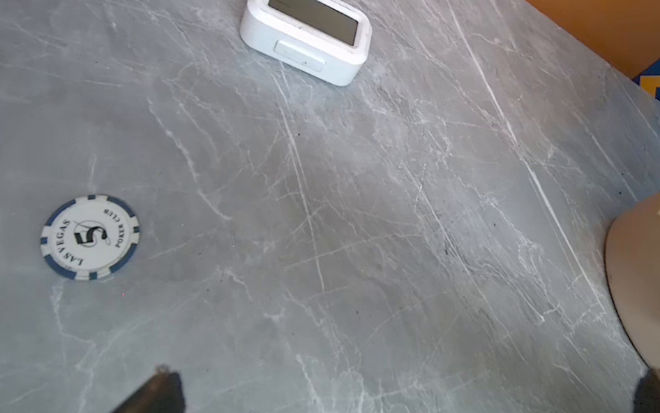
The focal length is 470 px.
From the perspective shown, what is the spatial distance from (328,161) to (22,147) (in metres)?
0.162

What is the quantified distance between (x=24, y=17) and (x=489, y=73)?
0.353 m

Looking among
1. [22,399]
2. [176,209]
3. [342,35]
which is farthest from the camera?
[342,35]

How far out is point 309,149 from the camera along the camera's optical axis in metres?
0.323

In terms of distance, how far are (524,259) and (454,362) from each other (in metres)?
0.102

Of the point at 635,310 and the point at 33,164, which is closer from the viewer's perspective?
the point at 33,164

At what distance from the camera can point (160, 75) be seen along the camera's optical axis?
0.305 metres

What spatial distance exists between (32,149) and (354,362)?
0.197m

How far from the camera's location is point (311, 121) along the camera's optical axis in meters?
0.331

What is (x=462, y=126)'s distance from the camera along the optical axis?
38.4cm

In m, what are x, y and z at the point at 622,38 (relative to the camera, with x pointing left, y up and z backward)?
(-0.364, 0.193, -0.511)

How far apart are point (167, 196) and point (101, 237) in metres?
0.036

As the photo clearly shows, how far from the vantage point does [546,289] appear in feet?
1.147

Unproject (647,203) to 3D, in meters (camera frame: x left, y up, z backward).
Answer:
(-0.271, 0.001, -0.366)

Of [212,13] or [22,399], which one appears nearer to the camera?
[22,399]

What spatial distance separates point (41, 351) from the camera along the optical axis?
0.781 feet

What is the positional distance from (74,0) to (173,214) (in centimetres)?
14.3

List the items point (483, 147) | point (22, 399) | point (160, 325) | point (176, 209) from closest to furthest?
point (22, 399) < point (160, 325) < point (176, 209) < point (483, 147)

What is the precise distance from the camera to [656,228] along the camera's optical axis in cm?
33.1

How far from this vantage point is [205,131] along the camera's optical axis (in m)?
0.301

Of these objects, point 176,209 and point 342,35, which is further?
point 342,35

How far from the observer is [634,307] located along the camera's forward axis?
1.138 feet

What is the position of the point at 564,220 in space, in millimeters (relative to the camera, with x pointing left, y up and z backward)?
(-204, -12, -385)
